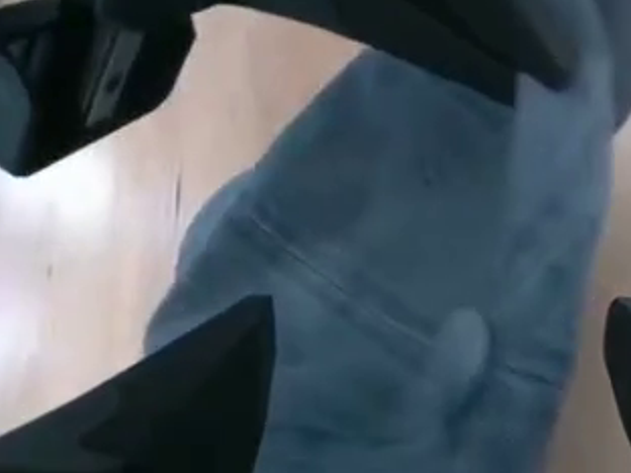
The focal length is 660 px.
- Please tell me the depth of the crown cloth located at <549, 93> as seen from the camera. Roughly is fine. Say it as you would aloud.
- five inches
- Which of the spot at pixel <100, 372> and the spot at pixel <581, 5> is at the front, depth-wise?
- the spot at pixel <581, 5>
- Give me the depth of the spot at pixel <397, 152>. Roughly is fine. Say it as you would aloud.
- six inches
